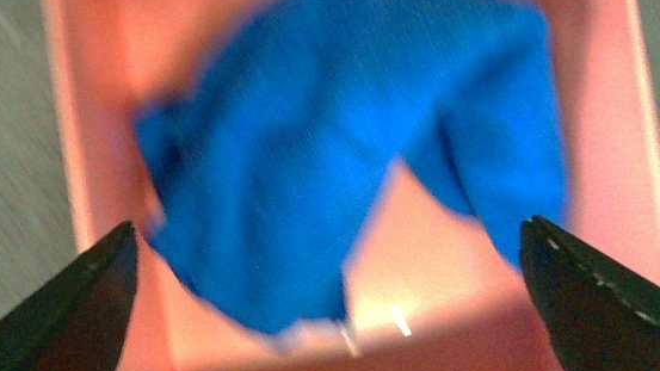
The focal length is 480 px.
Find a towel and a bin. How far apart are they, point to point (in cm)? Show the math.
Towel: pixel (350, 168), depth ≈ 21.1 cm
Bin: pixel (76, 107), depth ≈ 19.2 cm
Offset in the image plane ≈ 11.7 cm
Depth offset = 21.1 - 19.2 = 1.9 cm
Total distance = √(offset in the image plane² + depth offset²) = √(11.7² + 1.9²) = 11.9 cm
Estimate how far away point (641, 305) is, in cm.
7.1
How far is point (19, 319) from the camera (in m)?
0.070
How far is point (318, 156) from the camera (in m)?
0.211
